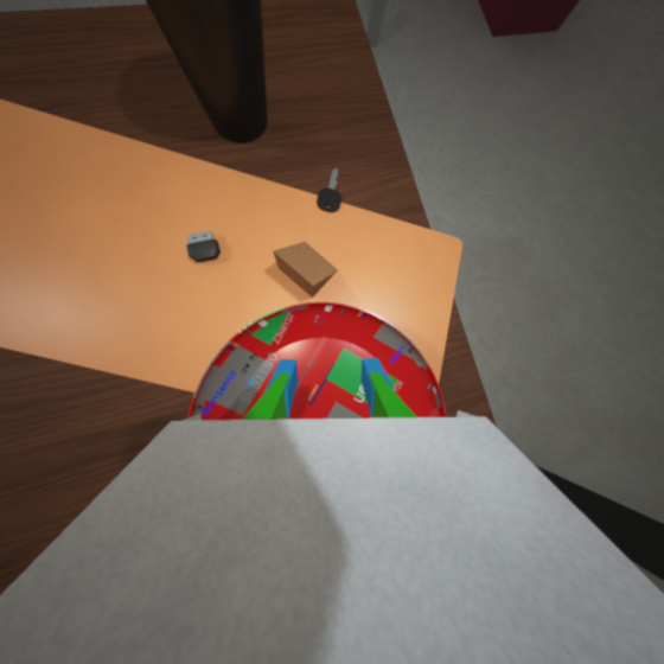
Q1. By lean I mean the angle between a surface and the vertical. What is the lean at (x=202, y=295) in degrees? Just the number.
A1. 90

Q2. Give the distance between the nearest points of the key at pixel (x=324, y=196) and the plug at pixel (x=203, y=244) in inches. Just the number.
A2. 4.5

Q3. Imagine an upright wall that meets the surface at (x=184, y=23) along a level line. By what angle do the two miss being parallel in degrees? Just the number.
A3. 6

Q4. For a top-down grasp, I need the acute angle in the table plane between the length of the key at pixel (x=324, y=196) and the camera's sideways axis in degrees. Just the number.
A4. 78

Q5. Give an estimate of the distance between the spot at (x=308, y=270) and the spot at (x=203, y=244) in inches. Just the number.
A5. 4.4

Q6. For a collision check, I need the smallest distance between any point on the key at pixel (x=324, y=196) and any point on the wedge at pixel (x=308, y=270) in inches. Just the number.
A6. 1.7

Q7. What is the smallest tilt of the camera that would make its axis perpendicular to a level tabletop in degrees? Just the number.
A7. 9

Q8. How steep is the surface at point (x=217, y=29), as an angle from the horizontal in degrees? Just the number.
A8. 84

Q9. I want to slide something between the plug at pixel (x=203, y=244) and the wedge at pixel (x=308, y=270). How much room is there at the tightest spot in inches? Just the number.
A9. 2.4

